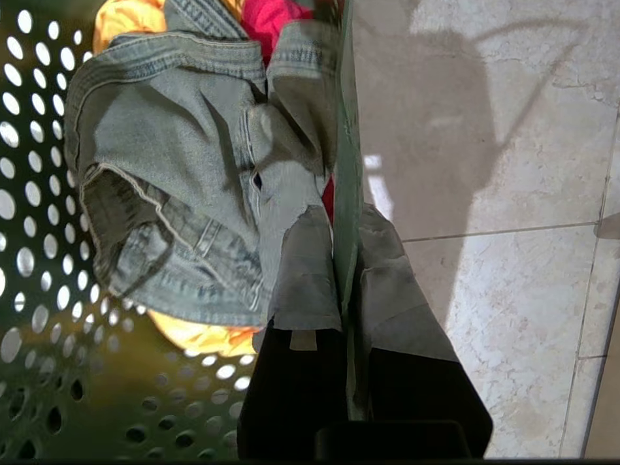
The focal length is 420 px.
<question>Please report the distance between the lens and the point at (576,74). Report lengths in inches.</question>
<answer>18.4 in.</answer>
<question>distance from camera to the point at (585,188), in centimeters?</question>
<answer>51.1 cm.</answer>
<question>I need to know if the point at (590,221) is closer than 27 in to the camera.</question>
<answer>Yes.</answer>
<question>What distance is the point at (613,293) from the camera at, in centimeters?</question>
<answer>56.3 cm.</answer>
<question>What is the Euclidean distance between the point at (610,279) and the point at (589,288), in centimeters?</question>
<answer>2.8 cm.</answer>
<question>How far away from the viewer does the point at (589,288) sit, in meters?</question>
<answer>0.559 m.</answer>
